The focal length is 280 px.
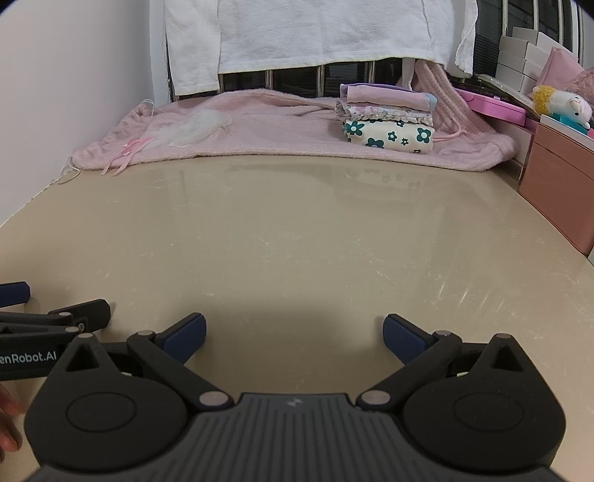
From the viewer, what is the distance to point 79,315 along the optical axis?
13.7cm

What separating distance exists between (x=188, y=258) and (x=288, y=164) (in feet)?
0.746

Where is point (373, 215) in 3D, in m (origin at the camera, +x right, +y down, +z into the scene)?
(0.081, -0.041, 0.290)

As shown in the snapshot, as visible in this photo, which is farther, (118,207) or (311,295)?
(118,207)

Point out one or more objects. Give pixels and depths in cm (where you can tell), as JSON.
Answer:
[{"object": "pink garment", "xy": [282, 126], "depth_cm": 50.5}, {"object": "pink flat case", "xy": [493, 105], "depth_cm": 39.0}, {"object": "plush toy", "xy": [560, 104]}, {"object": "pink-brown cabinet", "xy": [556, 178]}, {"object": "pink ribbon bow", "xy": [129, 148], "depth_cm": 46.0}]

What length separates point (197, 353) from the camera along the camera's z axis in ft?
0.531

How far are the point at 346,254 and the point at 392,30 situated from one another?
564mm

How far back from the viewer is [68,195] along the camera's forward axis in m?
0.356

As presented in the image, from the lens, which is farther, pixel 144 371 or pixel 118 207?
pixel 118 207

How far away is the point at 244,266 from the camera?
8.95 inches

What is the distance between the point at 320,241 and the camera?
0.255 m

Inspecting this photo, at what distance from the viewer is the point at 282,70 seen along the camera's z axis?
62.2 cm

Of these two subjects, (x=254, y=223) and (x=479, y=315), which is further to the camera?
(x=254, y=223)

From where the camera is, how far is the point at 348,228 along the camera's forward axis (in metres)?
0.272

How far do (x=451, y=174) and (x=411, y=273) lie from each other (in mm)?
268

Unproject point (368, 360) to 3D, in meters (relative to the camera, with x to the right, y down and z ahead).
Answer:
(0.044, 0.067, 0.160)

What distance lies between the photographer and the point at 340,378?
0.151 metres

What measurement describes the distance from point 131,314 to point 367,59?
2.117ft
